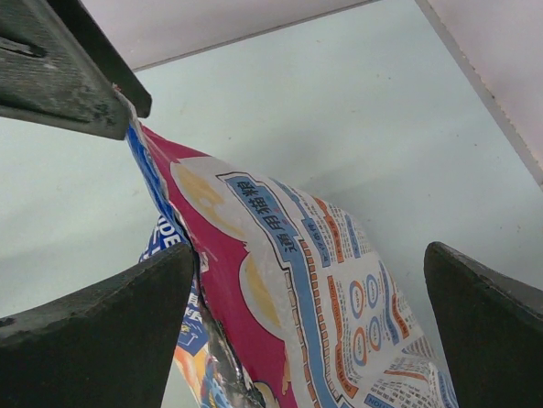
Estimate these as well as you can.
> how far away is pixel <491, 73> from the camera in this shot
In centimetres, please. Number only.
50.8
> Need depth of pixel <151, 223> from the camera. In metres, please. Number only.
0.471
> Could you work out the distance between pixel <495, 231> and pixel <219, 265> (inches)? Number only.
16.3
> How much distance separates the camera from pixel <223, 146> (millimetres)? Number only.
502
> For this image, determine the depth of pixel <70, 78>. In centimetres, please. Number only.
14.4
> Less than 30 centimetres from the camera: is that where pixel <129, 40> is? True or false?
False
